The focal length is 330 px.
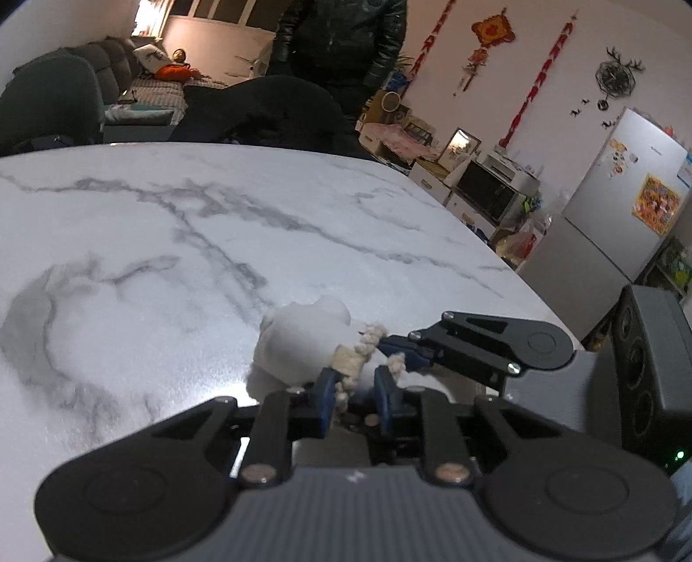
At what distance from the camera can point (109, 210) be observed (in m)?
0.263

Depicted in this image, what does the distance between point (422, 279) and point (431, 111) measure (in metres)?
2.990

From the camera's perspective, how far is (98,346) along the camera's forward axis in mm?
166

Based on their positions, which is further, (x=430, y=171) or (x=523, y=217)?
(x=430, y=171)

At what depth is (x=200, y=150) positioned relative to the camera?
1.420 feet

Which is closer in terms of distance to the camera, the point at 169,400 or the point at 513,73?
the point at 169,400

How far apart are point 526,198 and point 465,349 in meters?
2.225

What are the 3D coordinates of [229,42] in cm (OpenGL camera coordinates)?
(-150.5, 306.8, -316.6)

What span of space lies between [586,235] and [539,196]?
775 mm

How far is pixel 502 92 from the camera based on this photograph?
2.149 meters

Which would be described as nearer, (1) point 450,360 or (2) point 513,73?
(1) point 450,360

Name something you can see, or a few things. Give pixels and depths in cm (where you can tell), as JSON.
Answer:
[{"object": "marble table", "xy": [172, 239], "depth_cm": 27.0}, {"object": "beige braided rope handle", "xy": [350, 364]}, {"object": "white shopping bag", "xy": [299, 344], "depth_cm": 17.3}]

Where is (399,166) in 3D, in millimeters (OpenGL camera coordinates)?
(474, 1040, -2820)

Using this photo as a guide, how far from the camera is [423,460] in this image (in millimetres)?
62

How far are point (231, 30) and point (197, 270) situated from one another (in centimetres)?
457.0

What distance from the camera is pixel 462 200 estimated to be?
2259 millimetres

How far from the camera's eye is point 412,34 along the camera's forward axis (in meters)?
2.795

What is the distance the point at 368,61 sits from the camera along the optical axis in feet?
3.746
